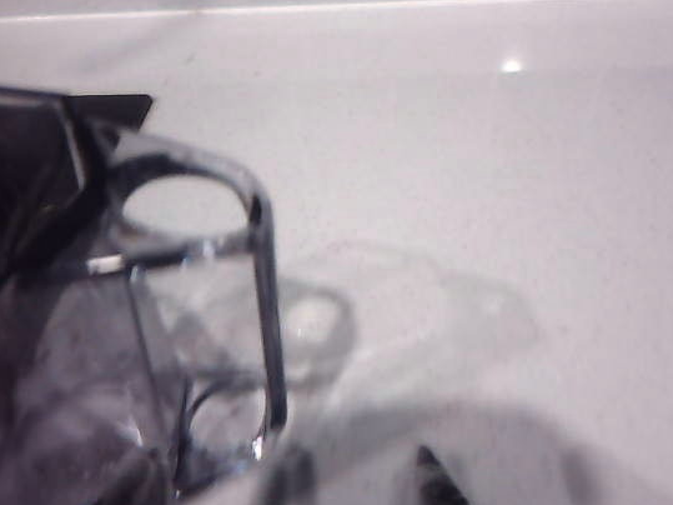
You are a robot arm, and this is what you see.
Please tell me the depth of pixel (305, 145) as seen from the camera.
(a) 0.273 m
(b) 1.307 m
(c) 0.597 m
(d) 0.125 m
a
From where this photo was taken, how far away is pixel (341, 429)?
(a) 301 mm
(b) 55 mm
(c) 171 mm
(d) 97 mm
c
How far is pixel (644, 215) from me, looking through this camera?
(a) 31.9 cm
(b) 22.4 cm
b
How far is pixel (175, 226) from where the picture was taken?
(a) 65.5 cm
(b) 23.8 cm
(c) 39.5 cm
b
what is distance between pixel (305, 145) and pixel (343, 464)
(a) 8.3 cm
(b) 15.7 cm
b
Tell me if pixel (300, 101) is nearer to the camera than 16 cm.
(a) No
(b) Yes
a
